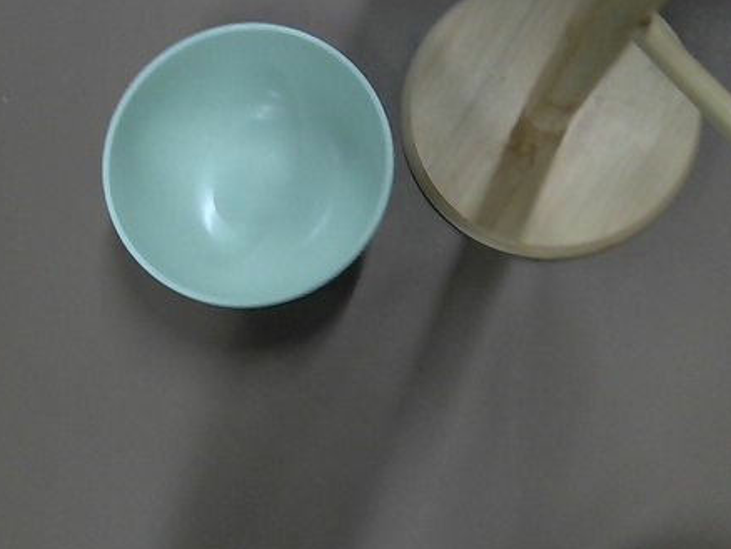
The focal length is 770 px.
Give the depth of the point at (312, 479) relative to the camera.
The depth is 389 millimetres.
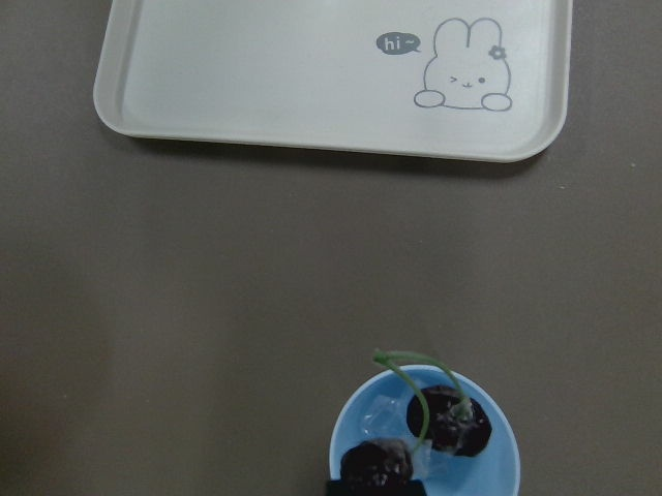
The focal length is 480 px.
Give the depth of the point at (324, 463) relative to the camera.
The depth is 278 millimetres.
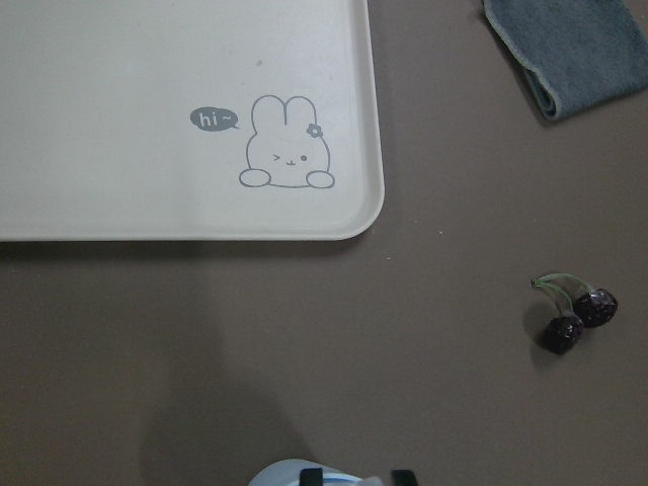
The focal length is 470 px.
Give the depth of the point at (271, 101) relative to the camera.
The depth is 303 millimetres.
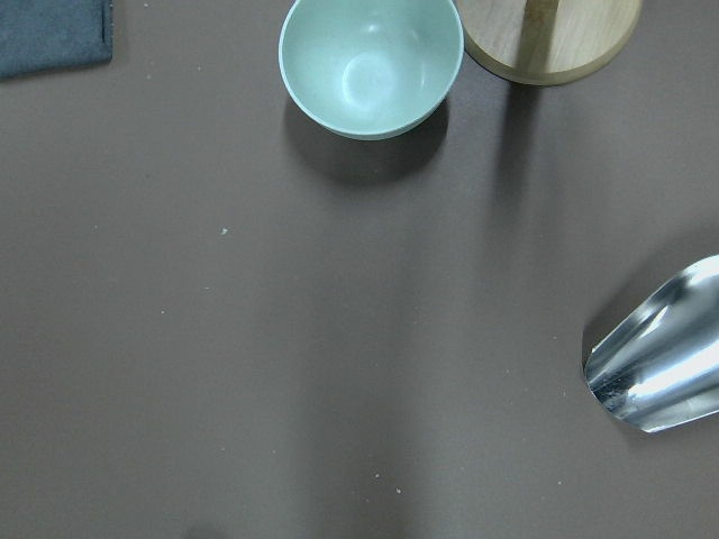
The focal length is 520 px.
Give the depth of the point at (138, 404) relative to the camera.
The depth is 422 millimetres.
